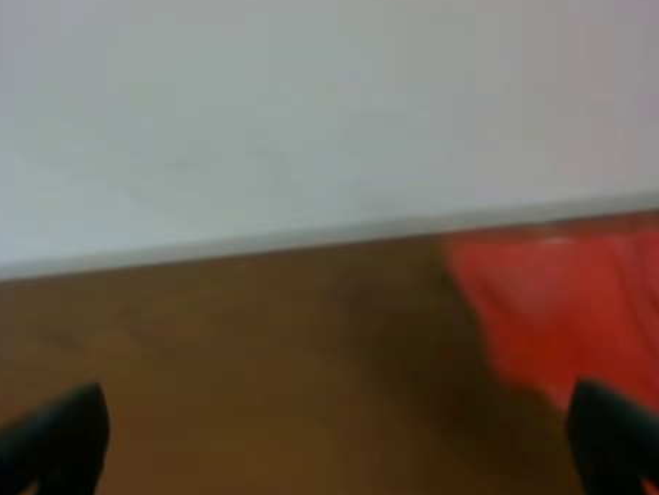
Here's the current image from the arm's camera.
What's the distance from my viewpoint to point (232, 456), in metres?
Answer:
0.402 metres
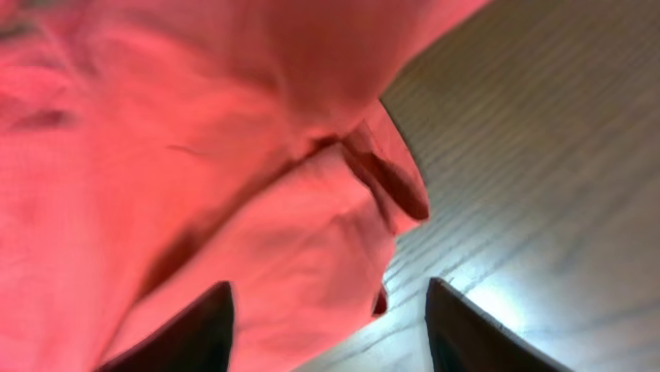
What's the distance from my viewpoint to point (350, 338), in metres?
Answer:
0.213 metres
